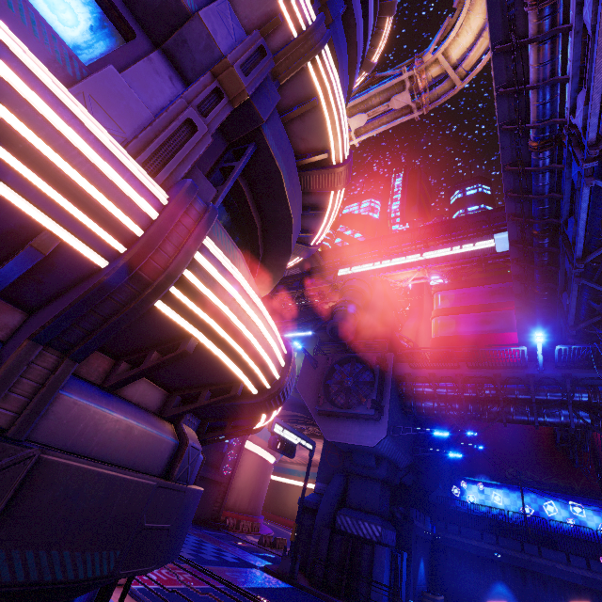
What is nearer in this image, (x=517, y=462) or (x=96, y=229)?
(x=96, y=229)

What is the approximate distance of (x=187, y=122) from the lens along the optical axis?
8.82ft

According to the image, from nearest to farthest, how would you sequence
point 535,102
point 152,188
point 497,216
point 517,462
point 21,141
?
1. point 21,141
2. point 152,188
3. point 535,102
4. point 517,462
5. point 497,216

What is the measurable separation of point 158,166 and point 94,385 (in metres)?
1.85

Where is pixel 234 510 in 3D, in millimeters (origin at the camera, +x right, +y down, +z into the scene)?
(-7442, 23489, 33781)

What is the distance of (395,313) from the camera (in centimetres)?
6181

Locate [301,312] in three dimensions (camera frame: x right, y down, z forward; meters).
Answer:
(0.06, 1.57, 40.09)

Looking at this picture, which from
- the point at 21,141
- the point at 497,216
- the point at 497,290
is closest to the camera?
the point at 21,141

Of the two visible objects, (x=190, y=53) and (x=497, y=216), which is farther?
(x=497, y=216)

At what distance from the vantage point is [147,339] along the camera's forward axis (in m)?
2.45

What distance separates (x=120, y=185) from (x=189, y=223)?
1.56 feet

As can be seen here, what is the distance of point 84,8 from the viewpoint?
302 cm

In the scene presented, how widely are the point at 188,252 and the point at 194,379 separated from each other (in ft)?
4.83

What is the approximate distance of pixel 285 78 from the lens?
4594mm

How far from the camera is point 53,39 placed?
2.12 metres

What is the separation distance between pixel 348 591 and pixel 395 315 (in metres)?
50.1

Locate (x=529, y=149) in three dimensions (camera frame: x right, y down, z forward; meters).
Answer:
(9.83, -6.55, 12.97)

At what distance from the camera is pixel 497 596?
20.7 meters

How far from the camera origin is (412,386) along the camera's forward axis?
20.2 metres

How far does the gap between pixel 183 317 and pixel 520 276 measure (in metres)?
22.7

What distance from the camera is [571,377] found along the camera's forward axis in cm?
1555

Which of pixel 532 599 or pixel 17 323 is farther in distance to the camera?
pixel 532 599

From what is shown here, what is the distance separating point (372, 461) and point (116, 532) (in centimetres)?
2022
